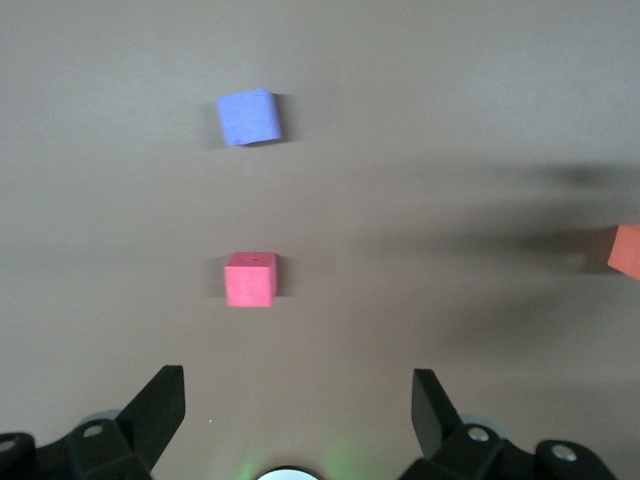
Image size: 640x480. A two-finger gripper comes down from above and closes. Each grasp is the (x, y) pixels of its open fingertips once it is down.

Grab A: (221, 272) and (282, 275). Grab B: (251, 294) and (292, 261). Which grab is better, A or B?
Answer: A

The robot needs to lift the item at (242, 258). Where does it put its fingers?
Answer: [[224, 278], [281, 278]]

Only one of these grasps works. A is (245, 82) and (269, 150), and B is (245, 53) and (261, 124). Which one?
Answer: A

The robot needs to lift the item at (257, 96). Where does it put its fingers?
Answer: [[220, 124], [282, 112]]

